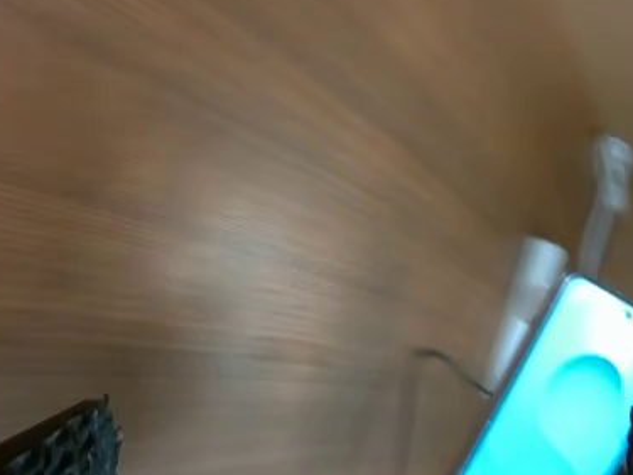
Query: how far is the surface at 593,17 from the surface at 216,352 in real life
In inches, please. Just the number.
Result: 19.8
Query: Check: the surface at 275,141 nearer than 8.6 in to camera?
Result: No
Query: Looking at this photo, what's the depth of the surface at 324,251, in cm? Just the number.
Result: 33.8
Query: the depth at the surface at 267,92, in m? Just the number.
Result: 0.278
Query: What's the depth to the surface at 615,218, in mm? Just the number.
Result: 933
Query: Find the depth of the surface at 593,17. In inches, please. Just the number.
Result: 20.9
